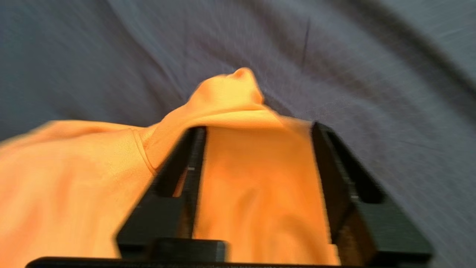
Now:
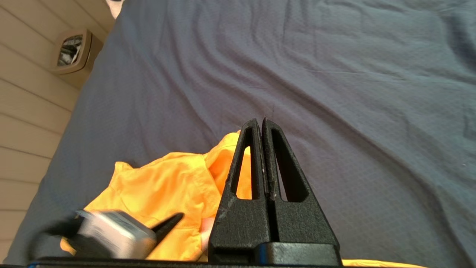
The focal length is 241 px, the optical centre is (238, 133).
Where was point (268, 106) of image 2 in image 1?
[296, 24]
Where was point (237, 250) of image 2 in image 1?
on the gripper
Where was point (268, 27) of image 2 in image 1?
out of view
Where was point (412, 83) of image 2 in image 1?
out of view
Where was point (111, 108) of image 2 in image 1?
out of view
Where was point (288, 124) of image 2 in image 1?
[338, 68]
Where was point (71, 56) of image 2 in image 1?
out of view
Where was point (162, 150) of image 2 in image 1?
[43, 114]
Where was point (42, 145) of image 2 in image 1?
out of view
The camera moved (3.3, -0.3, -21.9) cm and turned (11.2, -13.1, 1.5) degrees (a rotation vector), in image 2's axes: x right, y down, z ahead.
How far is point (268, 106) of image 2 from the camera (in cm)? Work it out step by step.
In image 1: (296, 24)
Lens distortion: small
With the camera's turn undone = (296, 24) rotated by (-11.2, 13.1, -1.5) degrees = (350, 68)
Shift in x = 350 - 268 = 82 px
Pixels from centre = 350 - 238 = 112 px
Depth = (focal length · move right - pixels from centre · move ahead) / shift = (241 · 3.3 - 112 · (-21.9)) / 82 = (795.3 - (-2452.8)) / 82 = 3248.1 / 82 = 39.6 cm
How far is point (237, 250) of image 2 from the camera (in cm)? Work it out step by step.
In image 1: it moves with the camera, so can't triangulate
Estimated depth ≈ 6.8 cm
